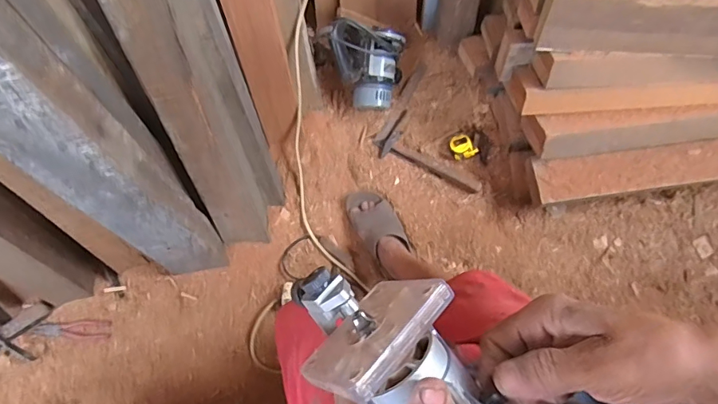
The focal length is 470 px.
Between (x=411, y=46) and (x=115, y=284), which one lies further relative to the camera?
(x=411, y=46)

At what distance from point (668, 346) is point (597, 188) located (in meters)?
1.008

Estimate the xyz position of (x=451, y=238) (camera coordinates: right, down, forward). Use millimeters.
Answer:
(245, 97, 1259)

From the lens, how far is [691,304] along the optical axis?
1234 mm

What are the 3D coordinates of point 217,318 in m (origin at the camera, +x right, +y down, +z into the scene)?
(-0.376, 0.310, 1.234)

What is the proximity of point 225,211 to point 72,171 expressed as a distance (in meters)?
0.387

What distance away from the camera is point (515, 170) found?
49.72 inches

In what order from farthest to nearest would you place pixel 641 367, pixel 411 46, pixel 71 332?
pixel 411 46, pixel 71 332, pixel 641 367

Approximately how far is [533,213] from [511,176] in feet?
0.369

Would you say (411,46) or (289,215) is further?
(411,46)

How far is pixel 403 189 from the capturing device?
127.6 cm

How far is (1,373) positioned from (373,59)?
124.7 cm

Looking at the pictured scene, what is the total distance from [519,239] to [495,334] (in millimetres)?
976

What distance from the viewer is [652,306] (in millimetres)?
1234

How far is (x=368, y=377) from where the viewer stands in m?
0.260

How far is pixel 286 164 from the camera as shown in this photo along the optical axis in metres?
1.303

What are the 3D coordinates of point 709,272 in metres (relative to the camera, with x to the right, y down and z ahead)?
(0.920, 0.186, 1.255)

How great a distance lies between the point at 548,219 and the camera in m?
1.266

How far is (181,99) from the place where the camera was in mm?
904

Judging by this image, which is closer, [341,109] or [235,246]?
[235,246]

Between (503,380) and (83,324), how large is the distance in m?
1.234

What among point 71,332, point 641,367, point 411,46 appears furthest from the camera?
point 411,46

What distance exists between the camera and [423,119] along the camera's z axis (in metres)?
1.339
